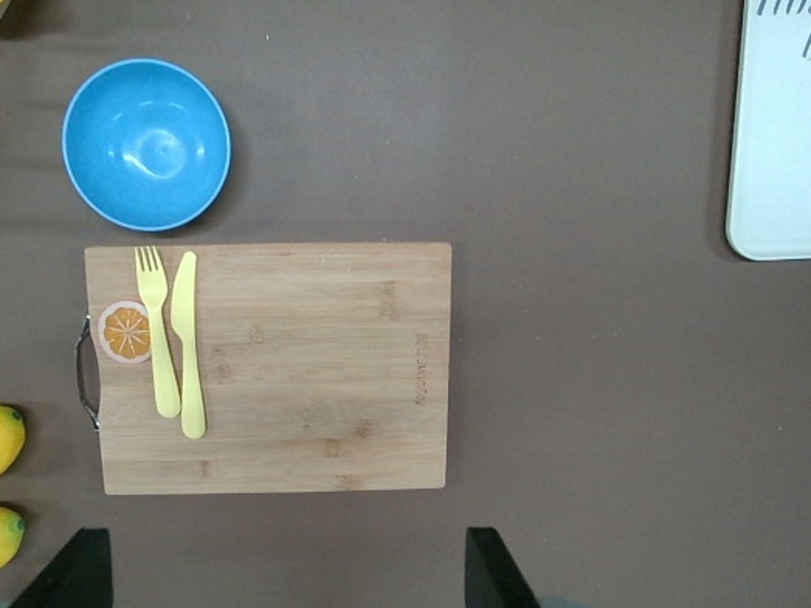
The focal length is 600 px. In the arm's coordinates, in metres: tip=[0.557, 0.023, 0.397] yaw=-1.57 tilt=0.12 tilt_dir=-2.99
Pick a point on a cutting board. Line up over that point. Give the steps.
Cutting board: at (324, 338)
Going straight down, the gripper lands at: (308, 295)
Gap right in the picture ≈ 0.014 m
Gap up in the picture ≈ -0.041 m
Picture right, in the arm's axes = (cos(yaw), sin(yaw)) = (cos(-1.57), sin(-1.57)) = (0.001, -1.000)
Picture up, in the arm's axes = (-sin(yaw), cos(yaw)) = (1.000, 0.001)
Move = gap right × picture right + gap up × picture up = 0.014 × (0.001, -1.000) + (-0.041) × (1.000, 0.001) = (-0.041, -0.014) m
New position = tip + move = (0.557, 0.023) + (-0.041, -0.014) = (0.516, 0.009) m
Distance to move = √((-0.041)² + (-0.014)²) = 0.043 m
Lined up already (within 0.02 m)? 0.043 ≥ 0.02, so no
